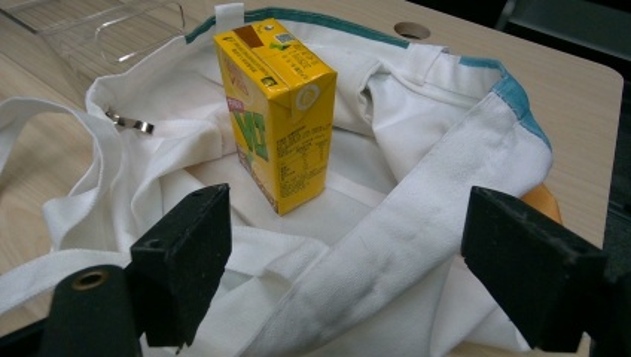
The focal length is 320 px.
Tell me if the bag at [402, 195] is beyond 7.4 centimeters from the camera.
Yes
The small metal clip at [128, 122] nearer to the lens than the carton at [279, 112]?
No
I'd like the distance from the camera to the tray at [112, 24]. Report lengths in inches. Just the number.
16
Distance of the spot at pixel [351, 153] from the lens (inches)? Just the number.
11
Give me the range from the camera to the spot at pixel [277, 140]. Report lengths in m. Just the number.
0.17
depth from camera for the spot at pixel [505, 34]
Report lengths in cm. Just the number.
44
